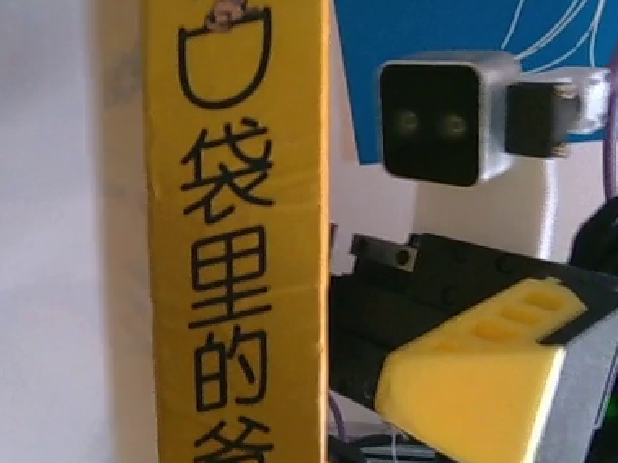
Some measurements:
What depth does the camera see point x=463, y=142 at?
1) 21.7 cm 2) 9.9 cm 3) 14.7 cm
1)
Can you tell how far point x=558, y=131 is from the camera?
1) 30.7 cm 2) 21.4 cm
2)
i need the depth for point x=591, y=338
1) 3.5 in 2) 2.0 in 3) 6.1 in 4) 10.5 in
3)
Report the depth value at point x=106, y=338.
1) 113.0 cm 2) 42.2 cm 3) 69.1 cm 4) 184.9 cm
2)
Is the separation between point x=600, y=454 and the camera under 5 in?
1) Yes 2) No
2)
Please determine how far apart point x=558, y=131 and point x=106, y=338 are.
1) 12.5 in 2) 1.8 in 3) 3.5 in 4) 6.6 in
1)
